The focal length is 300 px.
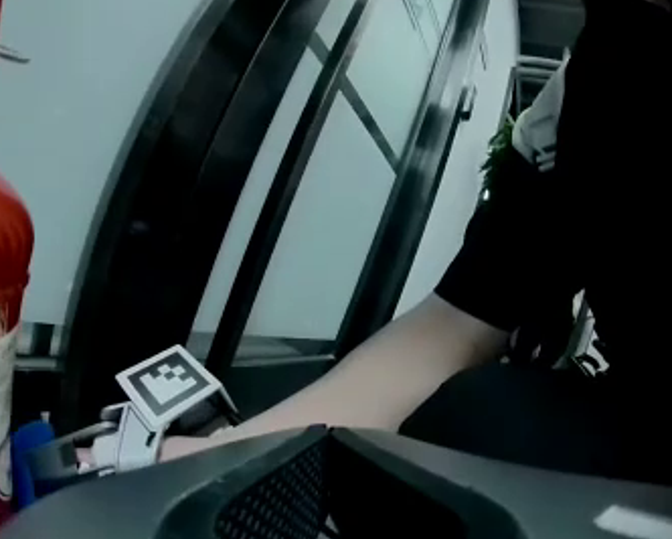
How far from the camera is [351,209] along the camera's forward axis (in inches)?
33.70

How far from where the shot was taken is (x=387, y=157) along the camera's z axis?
0.944 meters

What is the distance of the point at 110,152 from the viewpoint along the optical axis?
320 mm

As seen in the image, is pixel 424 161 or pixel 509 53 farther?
pixel 509 53

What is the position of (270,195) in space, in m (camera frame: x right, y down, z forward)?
(-0.113, -0.128, 0.511)

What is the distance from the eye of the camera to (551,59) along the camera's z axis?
229.5 cm

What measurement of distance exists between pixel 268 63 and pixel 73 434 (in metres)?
0.593

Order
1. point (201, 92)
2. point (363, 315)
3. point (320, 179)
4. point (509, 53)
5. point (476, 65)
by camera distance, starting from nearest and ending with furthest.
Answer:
point (201, 92) < point (320, 179) < point (363, 315) < point (476, 65) < point (509, 53)

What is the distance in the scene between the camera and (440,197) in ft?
4.421

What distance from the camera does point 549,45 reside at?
7.741 feet

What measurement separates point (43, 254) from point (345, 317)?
33.22 inches

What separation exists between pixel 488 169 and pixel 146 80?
193.6 cm

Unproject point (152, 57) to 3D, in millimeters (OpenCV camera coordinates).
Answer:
(-238, -283, 320)

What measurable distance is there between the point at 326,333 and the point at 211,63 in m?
0.768

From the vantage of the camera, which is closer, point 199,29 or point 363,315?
point 199,29

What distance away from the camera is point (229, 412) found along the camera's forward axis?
9.70 inches

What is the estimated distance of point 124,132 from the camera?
32.6 cm

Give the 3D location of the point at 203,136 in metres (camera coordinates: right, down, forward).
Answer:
(-0.205, -0.209, 0.432)

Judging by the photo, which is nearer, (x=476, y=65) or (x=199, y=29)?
(x=199, y=29)

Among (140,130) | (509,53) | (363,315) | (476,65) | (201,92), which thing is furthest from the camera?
(509,53)

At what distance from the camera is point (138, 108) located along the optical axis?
329 mm

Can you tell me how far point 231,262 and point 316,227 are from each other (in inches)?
10.10

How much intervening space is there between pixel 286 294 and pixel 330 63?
511 mm
